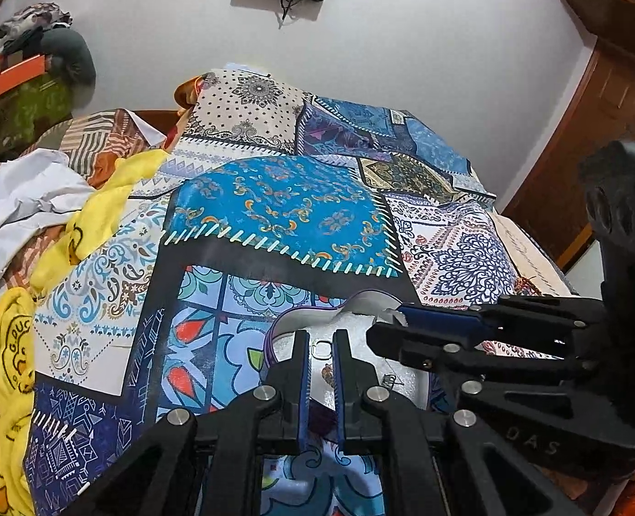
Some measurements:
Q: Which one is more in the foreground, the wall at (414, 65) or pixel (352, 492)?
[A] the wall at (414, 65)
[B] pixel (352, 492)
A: [B] pixel (352, 492)
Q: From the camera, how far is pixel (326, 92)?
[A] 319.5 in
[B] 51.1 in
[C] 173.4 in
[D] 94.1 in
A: [B] 51.1 in
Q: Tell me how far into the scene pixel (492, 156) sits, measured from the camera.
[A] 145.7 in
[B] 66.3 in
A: [B] 66.3 in
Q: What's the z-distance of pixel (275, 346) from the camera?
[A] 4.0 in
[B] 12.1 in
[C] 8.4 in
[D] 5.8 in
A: [D] 5.8 in
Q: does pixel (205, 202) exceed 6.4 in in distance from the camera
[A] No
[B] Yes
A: [B] Yes
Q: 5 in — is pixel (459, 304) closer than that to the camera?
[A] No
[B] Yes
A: [A] No
